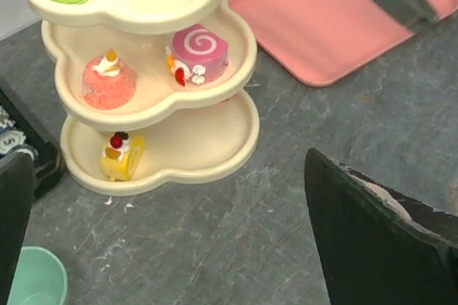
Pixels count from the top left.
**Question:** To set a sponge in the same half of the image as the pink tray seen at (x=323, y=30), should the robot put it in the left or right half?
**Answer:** Right.

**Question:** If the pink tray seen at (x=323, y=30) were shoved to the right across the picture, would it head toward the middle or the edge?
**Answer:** The edge.

